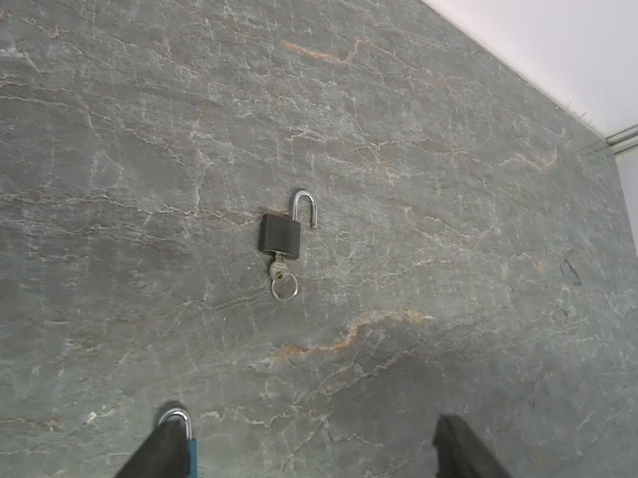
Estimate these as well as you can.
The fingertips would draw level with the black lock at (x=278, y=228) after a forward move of 22 cm.
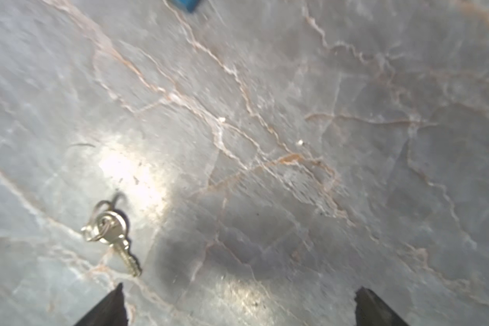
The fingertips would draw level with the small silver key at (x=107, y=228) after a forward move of 3 cm.
